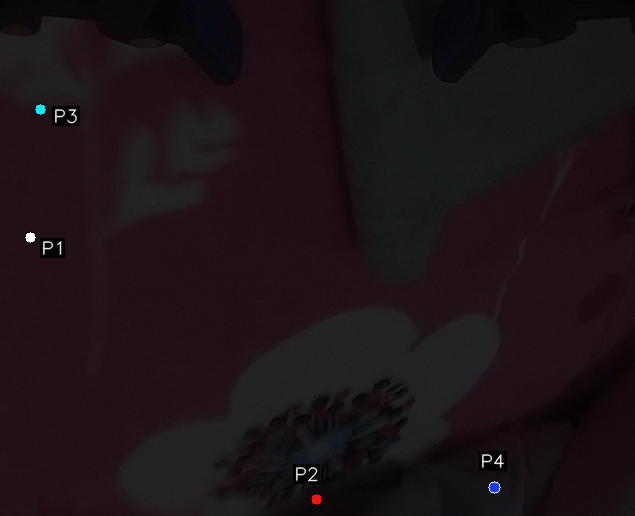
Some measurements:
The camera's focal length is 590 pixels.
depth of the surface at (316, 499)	36.0 cm.
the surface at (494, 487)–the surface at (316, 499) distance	13.5 cm.
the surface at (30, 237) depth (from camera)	15.9 cm.
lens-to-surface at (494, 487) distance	39.9 cm.
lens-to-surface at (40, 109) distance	13.4 cm.
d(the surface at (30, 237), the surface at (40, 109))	4.2 cm.
